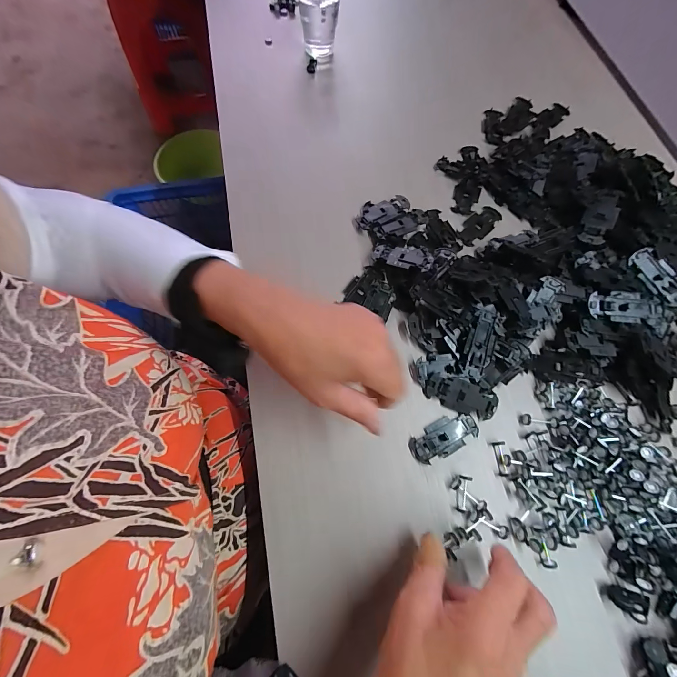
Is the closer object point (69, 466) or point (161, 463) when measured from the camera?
point (69, 466)

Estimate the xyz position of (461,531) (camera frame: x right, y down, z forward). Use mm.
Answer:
(104, 164, 283)

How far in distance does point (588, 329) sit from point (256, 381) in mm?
326

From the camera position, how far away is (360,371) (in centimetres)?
20.6

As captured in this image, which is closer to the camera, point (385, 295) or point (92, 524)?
point (92, 524)

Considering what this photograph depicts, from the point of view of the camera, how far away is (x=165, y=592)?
18.3 centimetres

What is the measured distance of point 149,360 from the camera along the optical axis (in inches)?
9.53

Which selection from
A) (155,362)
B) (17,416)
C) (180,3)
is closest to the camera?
(17,416)

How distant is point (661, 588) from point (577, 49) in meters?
0.69

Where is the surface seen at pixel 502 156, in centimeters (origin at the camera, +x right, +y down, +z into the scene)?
(20.5, -22.8, 40.5)

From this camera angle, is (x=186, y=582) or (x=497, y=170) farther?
(x=497, y=170)

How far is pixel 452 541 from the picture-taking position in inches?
10.94

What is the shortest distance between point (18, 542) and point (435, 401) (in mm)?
295

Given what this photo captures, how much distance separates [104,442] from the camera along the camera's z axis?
18.7 cm

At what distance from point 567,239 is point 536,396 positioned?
0.18m

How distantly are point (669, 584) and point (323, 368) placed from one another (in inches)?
13.00

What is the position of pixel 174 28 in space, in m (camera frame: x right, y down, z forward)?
(-0.734, -1.384, 1.413)

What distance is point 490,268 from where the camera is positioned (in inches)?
13.29

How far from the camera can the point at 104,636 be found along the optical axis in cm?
15.7

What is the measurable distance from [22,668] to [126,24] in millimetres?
1742

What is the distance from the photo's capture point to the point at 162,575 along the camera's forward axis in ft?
0.61

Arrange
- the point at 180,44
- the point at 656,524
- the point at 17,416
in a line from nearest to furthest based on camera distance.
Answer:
the point at 17,416 < the point at 656,524 < the point at 180,44

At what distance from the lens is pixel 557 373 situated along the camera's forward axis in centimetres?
32.2
